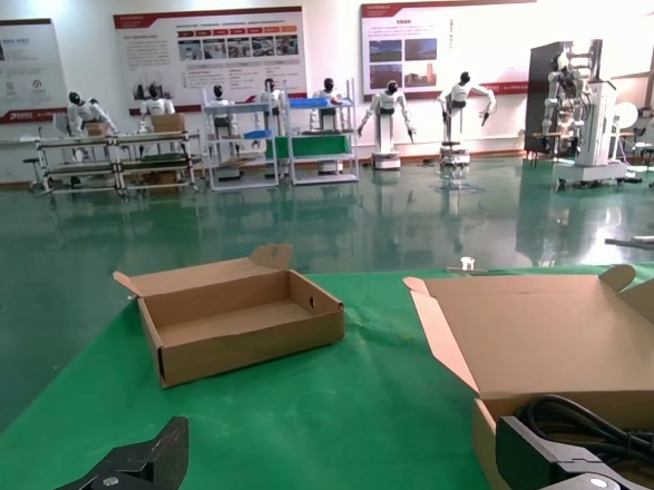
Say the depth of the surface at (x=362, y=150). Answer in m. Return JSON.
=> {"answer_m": 5.847}
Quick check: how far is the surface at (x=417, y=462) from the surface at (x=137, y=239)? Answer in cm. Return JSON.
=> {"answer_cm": 345.6}
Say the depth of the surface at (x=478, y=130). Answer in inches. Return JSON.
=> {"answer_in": 237.3}
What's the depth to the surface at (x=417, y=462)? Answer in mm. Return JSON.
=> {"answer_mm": 407}
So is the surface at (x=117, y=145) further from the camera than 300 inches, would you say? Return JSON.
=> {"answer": false}
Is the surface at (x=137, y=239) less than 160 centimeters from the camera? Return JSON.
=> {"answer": false}
